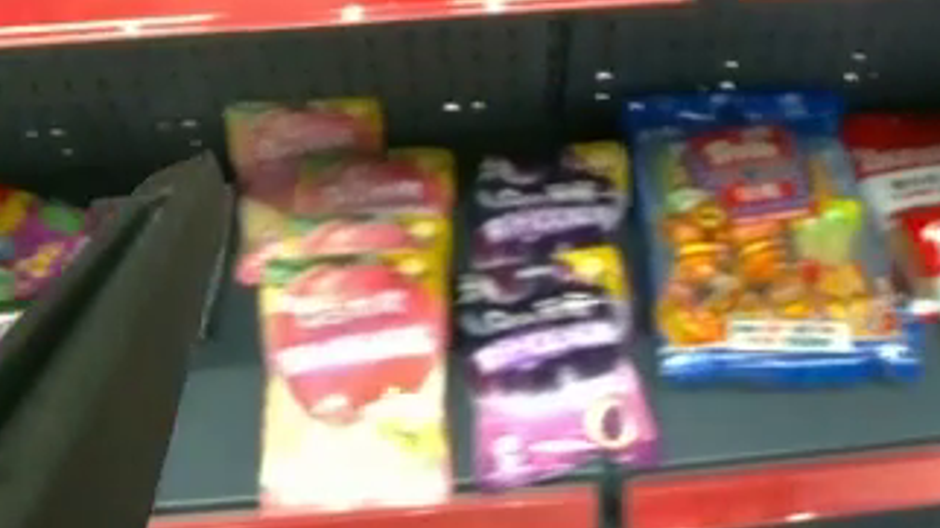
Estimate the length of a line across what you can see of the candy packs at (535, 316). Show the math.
True size ≈ 11.4 cm
Edge pixels: (456, 325), (630, 306)
Size in the image = √((630 - 456)² + (325 - 306)²) = 175 px
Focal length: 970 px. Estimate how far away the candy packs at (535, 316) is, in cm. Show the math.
Depth = focal length · true size / size in the image = 970 · 11.4 / 175 = 63.2 cm
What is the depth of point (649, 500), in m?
0.586
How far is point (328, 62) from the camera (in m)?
0.684
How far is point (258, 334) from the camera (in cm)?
63.8
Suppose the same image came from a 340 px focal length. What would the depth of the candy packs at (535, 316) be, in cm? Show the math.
Depth = focal length · true size / size in the image = 340 · 11.4 / 175 = 22.1 cm
